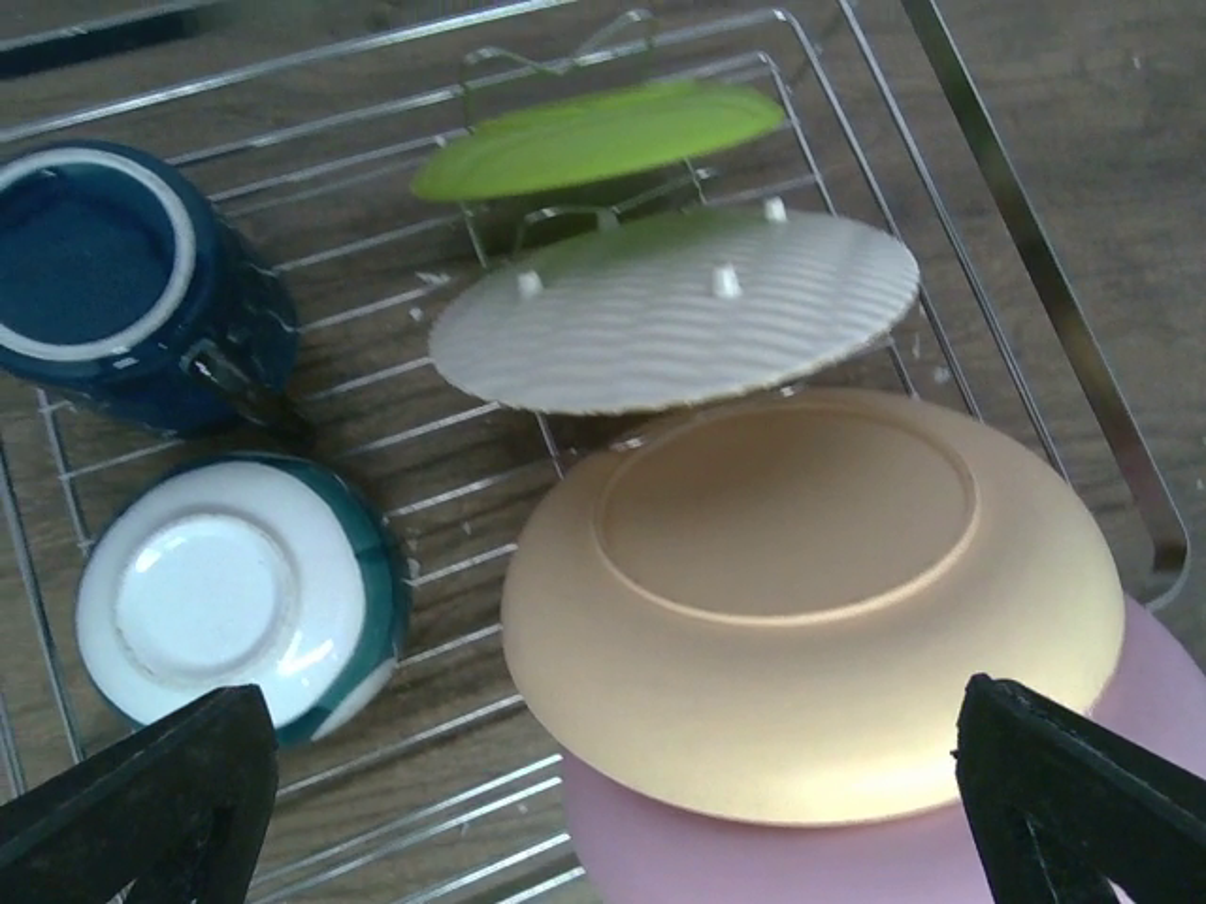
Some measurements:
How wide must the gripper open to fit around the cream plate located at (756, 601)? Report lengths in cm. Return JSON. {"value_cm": 17.5}
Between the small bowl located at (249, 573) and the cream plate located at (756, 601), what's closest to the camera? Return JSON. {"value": "cream plate"}
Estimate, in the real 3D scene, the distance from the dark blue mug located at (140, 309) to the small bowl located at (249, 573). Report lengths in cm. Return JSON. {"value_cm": 9.0}
